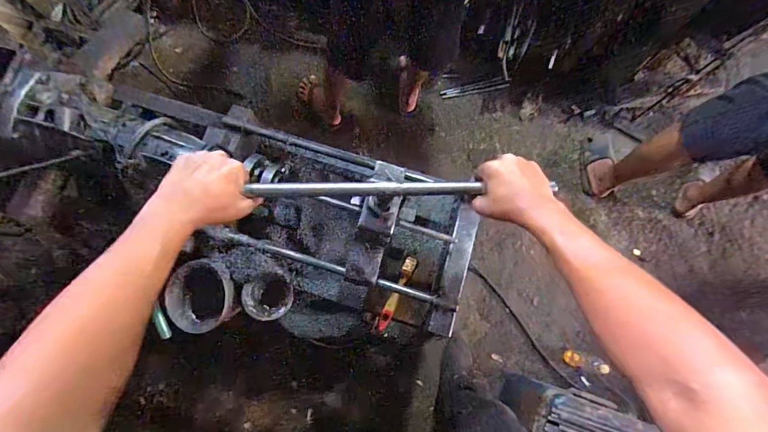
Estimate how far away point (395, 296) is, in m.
0.680
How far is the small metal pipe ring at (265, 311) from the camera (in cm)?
67.7
